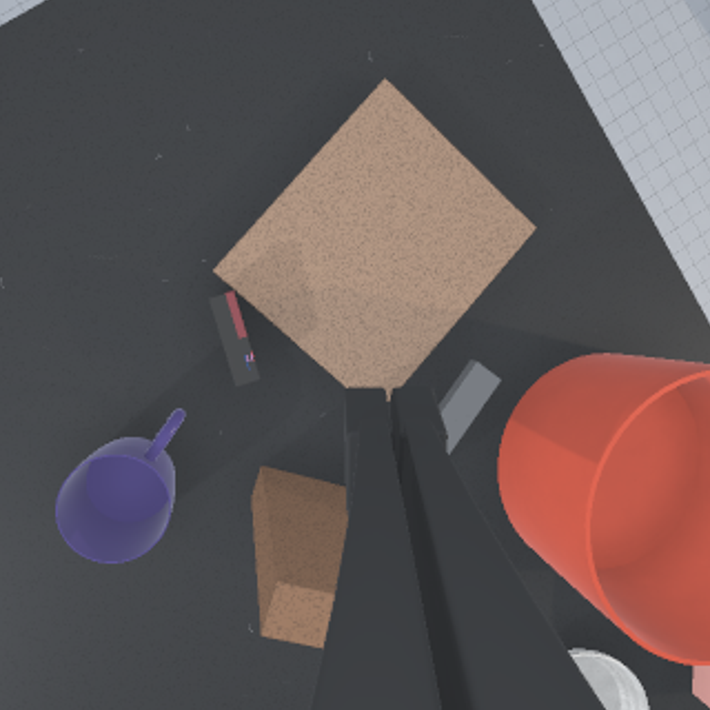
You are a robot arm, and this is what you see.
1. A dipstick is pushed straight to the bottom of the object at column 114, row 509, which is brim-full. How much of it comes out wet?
about 7 cm
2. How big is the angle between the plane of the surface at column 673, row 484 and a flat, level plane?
about 0°
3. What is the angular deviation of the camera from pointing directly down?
about 13°
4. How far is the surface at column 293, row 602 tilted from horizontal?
about 0°
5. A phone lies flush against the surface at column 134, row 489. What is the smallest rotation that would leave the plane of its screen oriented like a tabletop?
about 0°
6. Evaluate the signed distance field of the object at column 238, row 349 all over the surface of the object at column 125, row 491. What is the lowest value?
about 5 cm
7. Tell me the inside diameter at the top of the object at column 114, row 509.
about 8 cm
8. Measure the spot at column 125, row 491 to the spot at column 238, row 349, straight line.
about 17 cm
